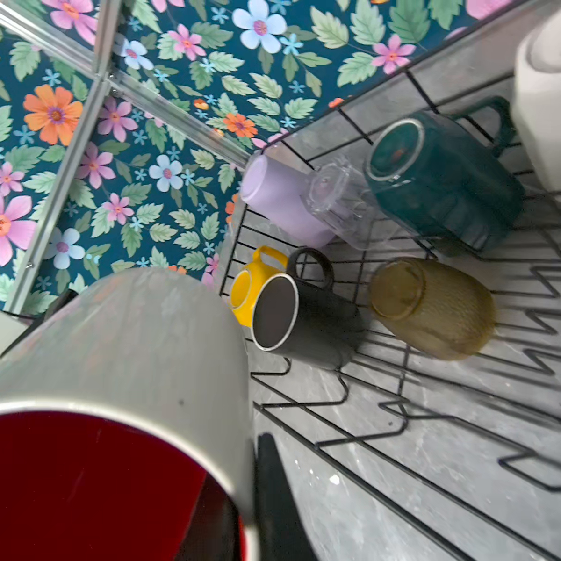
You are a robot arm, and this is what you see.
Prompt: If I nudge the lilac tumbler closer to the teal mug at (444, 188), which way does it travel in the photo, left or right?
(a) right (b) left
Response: a

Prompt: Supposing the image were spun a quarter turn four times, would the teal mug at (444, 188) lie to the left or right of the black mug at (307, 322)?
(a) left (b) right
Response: b

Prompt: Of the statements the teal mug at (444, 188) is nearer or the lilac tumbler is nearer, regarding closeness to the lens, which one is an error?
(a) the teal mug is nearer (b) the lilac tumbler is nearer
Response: b

